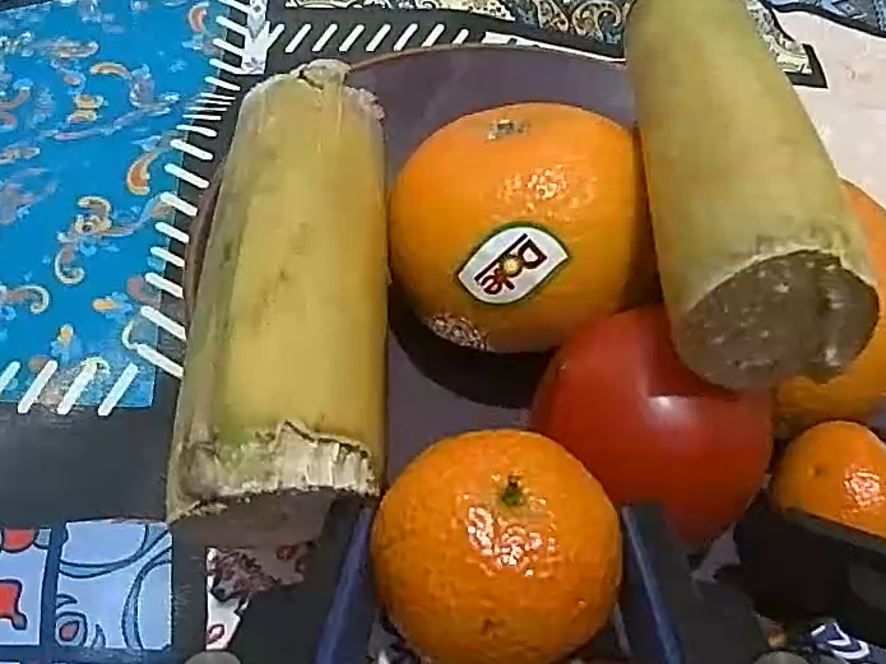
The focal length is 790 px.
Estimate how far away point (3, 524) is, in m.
0.141
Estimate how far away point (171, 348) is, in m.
0.173
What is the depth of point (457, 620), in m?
0.111
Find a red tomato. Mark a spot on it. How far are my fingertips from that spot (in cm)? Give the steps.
Where the fingertips would meet: at (501, 528), depth ~ 13.1 cm
Red tomato: at (652, 430), depth ~ 13.1 cm
Forward = object depth - fingertip depth = 13.1 - 13.1 = 0.0 cm
Right of the fingertips ~ 2.6 cm
Down from the fingertips ~ -1.7 cm
Distance = sqrt(forward**2 + right**2 + down**2) = sqrt(0.0**2 + 2.6**2 + (-1.7)**2) = 3.1 cm
